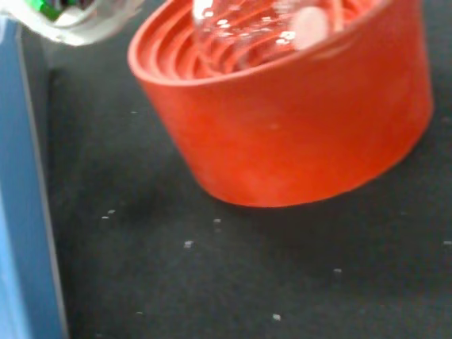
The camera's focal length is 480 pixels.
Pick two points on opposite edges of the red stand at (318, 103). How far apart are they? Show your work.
Actual span ≈ 9.0 cm
Opposite edges: (153, 103), (431, 103)
Apparent span = 431 - 153 = 278 px
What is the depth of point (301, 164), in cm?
14.4
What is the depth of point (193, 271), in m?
0.151
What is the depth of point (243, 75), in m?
0.126
